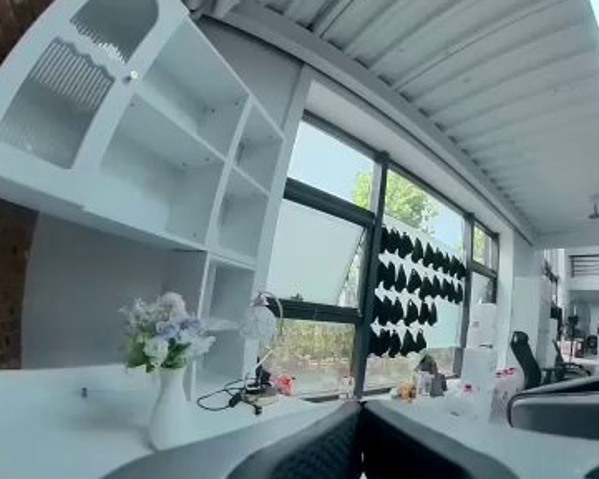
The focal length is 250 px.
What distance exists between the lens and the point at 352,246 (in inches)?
84.58

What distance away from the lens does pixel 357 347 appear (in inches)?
74.52

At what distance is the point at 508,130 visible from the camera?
186.3 cm

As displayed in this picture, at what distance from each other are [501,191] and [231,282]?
3651mm

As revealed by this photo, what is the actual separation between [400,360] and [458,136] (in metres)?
2.43

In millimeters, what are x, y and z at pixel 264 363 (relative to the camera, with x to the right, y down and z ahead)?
(-274, 867, 1659)

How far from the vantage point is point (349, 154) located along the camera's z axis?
2.23 m

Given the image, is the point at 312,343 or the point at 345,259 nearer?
the point at 312,343

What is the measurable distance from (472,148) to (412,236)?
48.64 inches

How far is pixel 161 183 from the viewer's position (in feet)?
3.11

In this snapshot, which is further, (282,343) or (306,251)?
(306,251)

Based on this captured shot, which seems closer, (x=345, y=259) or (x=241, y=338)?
(x=241, y=338)

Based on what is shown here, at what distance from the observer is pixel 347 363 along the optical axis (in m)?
1.94

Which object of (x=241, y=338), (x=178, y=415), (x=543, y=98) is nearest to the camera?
(x=178, y=415)

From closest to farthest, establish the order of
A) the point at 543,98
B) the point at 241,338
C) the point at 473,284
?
1. the point at 241,338
2. the point at 543,98
3. the point at 473,284

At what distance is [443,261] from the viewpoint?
2608mm

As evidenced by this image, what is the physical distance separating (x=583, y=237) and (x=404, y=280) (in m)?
3.97

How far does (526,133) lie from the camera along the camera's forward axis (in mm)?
1786

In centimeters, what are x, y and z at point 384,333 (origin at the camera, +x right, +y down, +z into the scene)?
(74.9, 85.5, 205.9)

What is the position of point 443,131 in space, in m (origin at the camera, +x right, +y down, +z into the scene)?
(1.414, -1.167, 2.243)

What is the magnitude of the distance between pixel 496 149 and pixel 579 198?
171.7 centimetres

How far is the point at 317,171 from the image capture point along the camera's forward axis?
2.05 m

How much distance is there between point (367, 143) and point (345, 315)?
160.4cm
